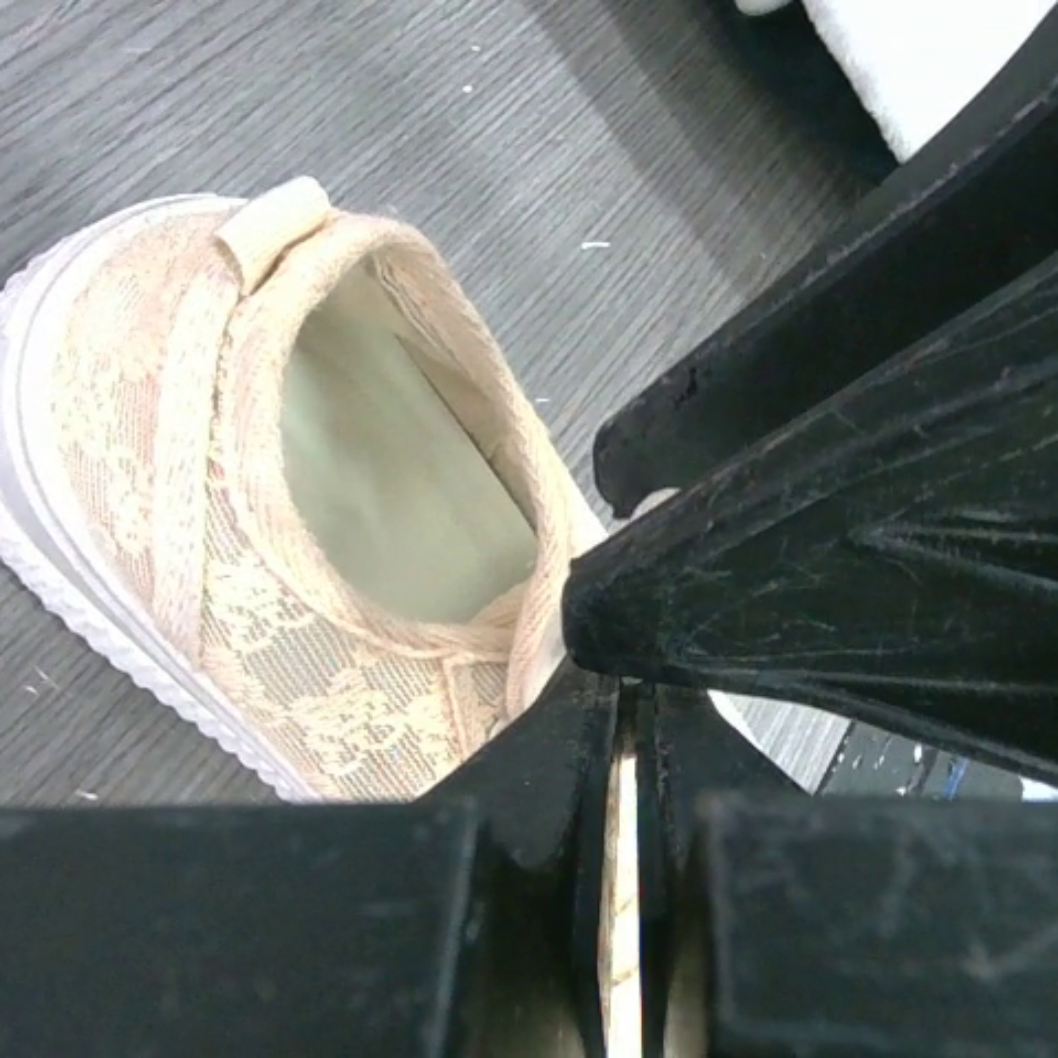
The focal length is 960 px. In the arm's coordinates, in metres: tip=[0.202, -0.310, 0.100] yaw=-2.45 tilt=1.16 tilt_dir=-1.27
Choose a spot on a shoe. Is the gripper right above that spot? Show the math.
Shoe: pixel (258, 472)
Where the gripper would land: (623, 648)
Offset right in the image ≈ -0.055 m
Offset up in the image ≈ 0.022 m
Image right, in the arm's axes = (cos(yaw), sin(yaw)) = (cos(-2.45), sin(-2.45)) = (-0.770, -0.638)
Image up, in the arm's axes = (-sin(yaw), cos(yaw)) = (0.638, -0.770)
Move = offset right × image right + offset up × image up = -0.055 × (-0.770, -0.638) + 0.022 × (0.638, -0.770) = (0.056, 0.018) m
Goal = tip + move = (0.202, -0.310) + (0.056, 0.018) = (0.258, -0.292) m
Length of the move = √(0.056² + 0.018²) = 0.059 m
Lined up (within 0.02 m)? 0.059 ≥ 0.02, so no
